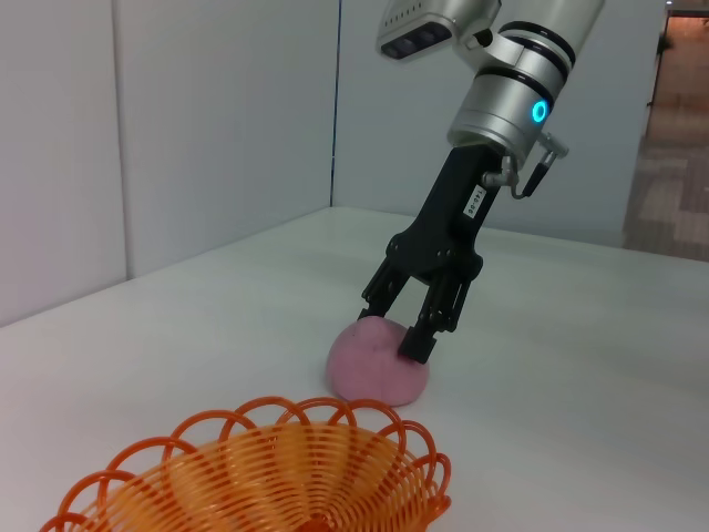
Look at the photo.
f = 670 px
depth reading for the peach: 16in
